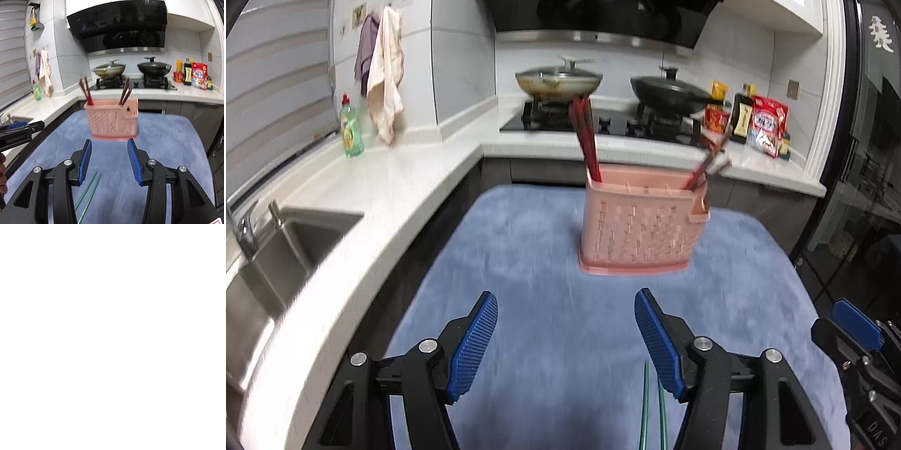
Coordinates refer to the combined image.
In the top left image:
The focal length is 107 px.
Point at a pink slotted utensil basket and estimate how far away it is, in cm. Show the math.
Pixel: (114, 120)
Edges: (88, 121), (137, 118)
Apparent span = √((137 - 88)² + (121 - 118)²) = 49 px
Real span ≈ 17.6 cm
Depth = focal length × real span / apparent span = 107 × 17.6 / 49 = 38.4 cm
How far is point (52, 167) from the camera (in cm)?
30.4
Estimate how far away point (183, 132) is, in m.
0.379
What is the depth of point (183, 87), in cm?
75.4
